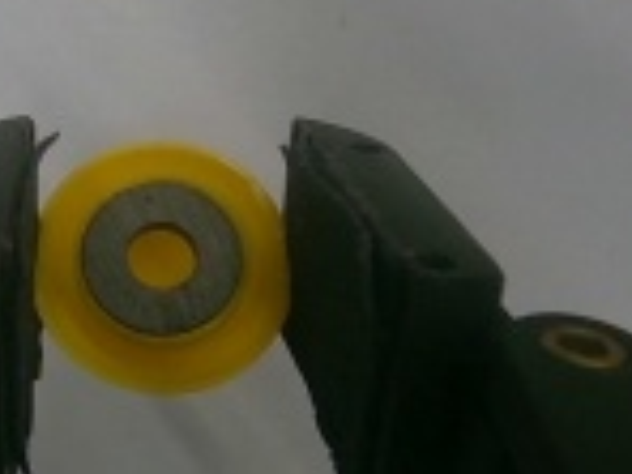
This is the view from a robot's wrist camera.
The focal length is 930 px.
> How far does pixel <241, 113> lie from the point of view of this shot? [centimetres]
15 centimetres.
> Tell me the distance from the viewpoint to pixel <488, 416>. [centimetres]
8 centimetres.
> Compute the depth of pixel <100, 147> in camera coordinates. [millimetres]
145 millimetres.
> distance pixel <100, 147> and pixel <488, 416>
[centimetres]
9 centimetres.
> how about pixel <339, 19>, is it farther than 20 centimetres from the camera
No.
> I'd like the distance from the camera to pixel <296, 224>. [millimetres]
101 millimetres.
